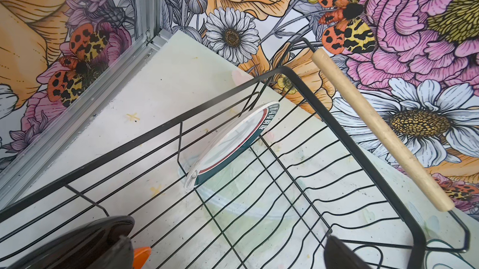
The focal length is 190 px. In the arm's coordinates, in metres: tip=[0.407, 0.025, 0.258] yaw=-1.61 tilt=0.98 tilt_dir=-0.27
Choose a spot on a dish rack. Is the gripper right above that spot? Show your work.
Dish rack: pixel (241, 265)
Going straight down, the gripper lands at: (177, 248)
Gap right in the picture: about 0.103 m
Gap up in the picture: about -0.024 m
Picture right, in the arm's axes = (cos(yaw), sin(yaw)) = (cos(-1.61), sin(-1.61)) = (-0.039, -0.999)
Picture up, in the arm's axes = (-sin(yaw), cos(yaw)) = (0.999, -0.039)
Move = gap right * picture right + gap up * picture up = 0.103 * (-0.039, -0.999) + (-0.024) * (0.999, -0.039) = (-0.028, -0.102) m
New position = tip + move = (0.407, 0.025) + (-0.028, -0.102) = (0.379, -0.077) m
Distance to move = sqrt((-0.028)^2 + (-0.102)^2) = 0.106 m
Lined up (within 0.02 m)? 0.106 >= 0.02, so no
